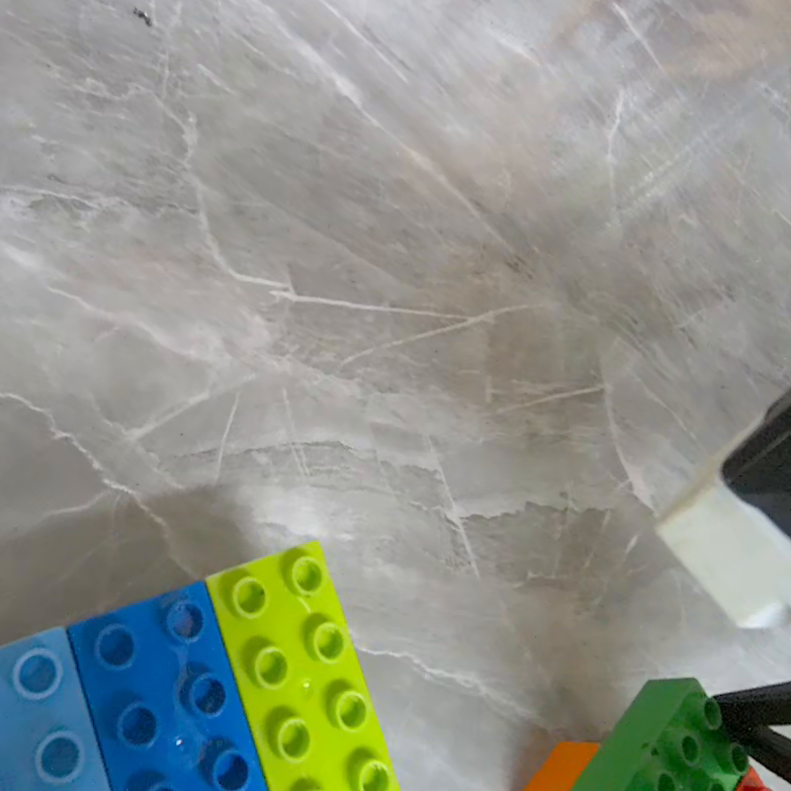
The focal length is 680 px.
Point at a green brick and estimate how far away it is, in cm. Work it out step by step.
Position in the image: (278, 611)
Opposite edges: (248, 719), (364, 681)
Span in the image = √((364 - 248)² + (719 - 681)²) = 122 px
True span ≈ 3.0 cm
Distance from the camera = focal length · true span / span in the image = 680 · 3.0 / 122 = 16.7 cm
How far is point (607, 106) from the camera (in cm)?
35.7
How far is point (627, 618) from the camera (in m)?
0.268
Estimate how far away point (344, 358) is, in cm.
24.3
